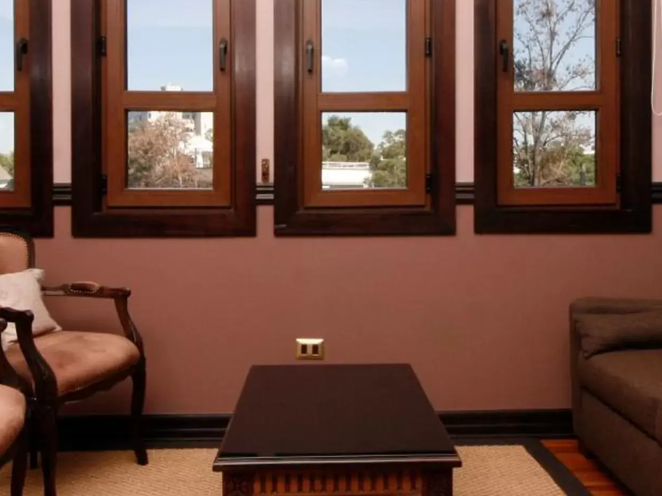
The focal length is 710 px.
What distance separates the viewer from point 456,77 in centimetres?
340

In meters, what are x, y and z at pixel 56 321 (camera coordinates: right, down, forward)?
(-1.31, 0.34, 3.48)

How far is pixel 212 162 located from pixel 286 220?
487mm

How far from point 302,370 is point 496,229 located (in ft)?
4.06

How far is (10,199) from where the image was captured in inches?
139

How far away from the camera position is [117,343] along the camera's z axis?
3081 millimetres

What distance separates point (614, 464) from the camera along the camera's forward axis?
2.87 metres

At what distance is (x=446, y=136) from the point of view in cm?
342

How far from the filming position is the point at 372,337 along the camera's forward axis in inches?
138

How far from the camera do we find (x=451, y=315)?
3.51 m

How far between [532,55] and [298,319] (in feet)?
5.82

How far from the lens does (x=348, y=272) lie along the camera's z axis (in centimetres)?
349

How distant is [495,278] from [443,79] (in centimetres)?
102

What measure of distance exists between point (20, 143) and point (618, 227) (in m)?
3.00

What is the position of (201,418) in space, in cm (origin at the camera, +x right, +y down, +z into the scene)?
(-62, 81, 353)

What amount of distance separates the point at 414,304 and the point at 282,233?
74cm

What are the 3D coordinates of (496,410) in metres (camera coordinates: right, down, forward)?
(0.82, 0.79, 3.54)

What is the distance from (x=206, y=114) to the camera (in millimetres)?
3516
